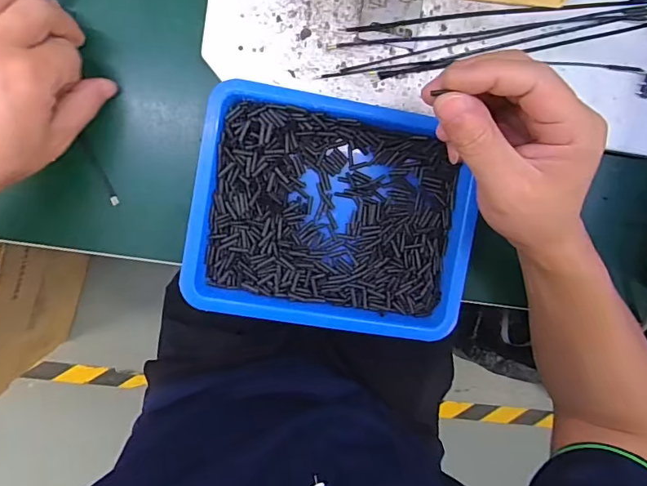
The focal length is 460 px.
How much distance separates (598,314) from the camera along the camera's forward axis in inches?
12.70

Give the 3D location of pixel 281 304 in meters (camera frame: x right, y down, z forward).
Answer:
(-0.033, 0.047, 0.366)

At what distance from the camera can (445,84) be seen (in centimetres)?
23.9

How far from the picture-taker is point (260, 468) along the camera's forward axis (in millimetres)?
317

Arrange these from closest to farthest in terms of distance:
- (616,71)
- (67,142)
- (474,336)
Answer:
(67,142) < (616,71) < (474,336)

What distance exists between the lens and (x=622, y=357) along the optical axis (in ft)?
1.115

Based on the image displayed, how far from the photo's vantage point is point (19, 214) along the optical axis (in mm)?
360

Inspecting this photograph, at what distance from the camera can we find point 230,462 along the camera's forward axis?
338 mm

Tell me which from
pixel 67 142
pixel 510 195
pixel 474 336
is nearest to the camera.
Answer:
pixel 510 195

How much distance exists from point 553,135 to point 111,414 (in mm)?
1057

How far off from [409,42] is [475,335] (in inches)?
20.52

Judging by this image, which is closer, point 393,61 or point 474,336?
point 393,61

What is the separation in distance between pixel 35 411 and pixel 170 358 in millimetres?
604

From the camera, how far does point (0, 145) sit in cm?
27.0

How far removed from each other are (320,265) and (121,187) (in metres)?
0.166

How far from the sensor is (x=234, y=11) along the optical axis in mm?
334

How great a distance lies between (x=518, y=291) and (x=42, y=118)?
360mm

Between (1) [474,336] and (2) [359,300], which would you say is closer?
(2) [359,300]

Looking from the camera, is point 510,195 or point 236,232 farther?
point 236,232

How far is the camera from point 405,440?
1.438ft

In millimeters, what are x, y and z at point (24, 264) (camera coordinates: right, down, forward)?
(-503, 34, 796)

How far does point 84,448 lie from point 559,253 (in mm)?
1032

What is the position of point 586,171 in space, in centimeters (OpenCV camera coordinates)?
(14.6, -4.0, 25.3)
